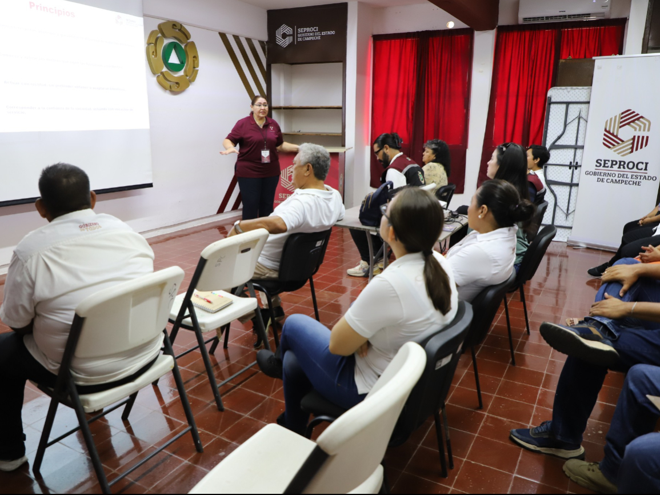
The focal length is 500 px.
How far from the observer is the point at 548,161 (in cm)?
636

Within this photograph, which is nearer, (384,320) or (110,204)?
(384,320)

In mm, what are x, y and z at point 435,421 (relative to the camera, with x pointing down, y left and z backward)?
(693, -420, -1990)

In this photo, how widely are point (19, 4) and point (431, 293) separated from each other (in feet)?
15.6

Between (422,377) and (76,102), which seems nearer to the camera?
(422,377)

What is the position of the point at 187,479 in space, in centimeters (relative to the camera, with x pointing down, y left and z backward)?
(94, 58, -200)

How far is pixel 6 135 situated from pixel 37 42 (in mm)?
939

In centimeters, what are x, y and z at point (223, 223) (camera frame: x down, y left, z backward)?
(-34, 154, -716)

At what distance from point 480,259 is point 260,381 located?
1.37m

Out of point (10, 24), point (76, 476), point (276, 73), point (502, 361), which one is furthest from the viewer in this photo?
point (276, 73)

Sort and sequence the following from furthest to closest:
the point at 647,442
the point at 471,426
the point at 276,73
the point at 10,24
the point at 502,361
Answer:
the point at 276,73
the point at 10,24
the point at 502,361
the point at 471,426
the point at 647,442

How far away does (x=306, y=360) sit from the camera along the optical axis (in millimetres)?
1886

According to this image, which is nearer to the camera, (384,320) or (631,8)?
(384,320)

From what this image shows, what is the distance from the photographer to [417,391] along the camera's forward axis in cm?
161

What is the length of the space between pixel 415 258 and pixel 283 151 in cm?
468

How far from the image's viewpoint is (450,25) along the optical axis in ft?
23.1

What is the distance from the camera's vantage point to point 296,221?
9.66 ft

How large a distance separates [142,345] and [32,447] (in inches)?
33.0

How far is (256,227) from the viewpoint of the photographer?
287 cm

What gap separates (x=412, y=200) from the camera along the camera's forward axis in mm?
1664

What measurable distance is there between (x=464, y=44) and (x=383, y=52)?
1239 millimetres

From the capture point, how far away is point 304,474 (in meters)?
1.05

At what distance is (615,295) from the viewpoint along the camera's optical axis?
7.67ft
